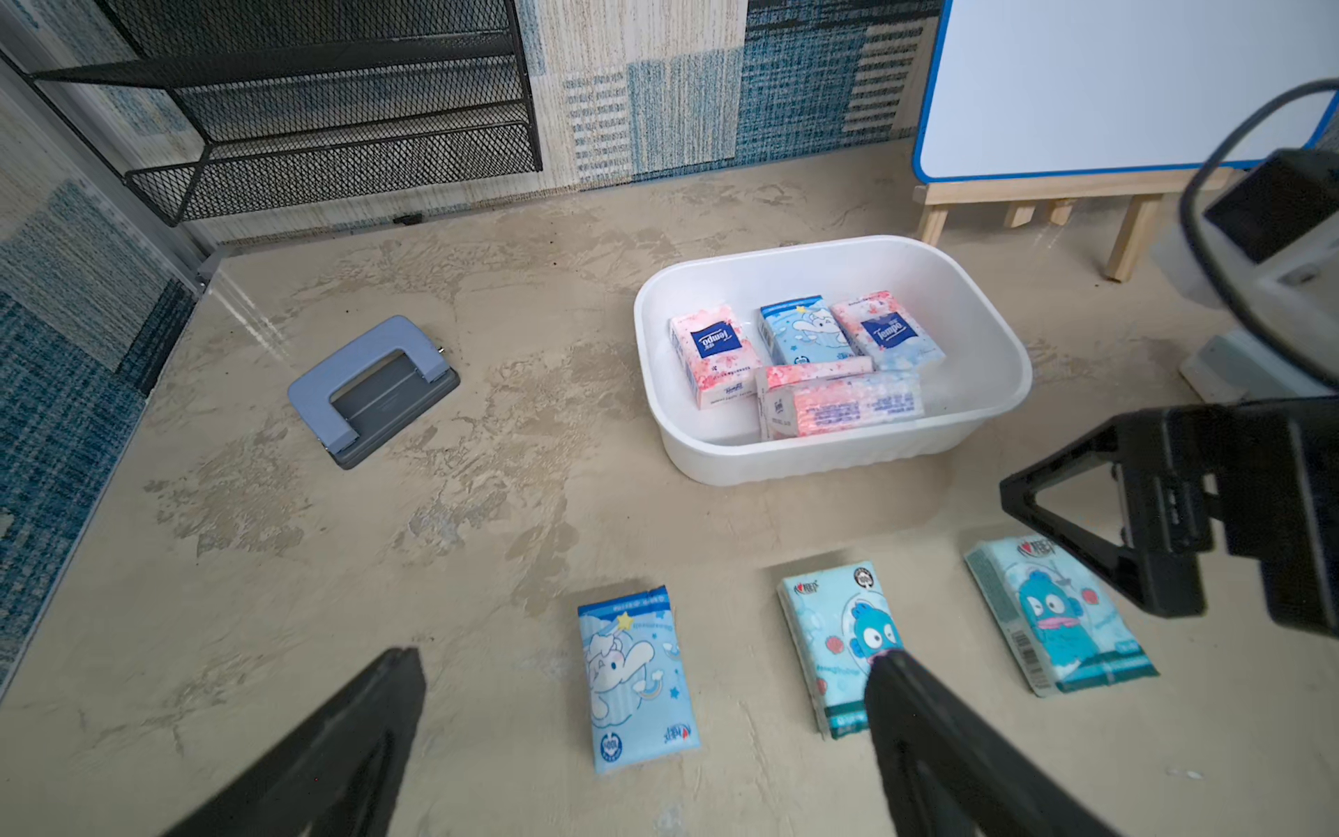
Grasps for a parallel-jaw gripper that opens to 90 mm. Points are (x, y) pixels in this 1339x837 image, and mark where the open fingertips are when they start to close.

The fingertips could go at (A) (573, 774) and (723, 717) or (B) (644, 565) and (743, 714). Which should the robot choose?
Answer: A

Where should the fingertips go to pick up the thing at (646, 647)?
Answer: [[572, 694], [701, 659]]

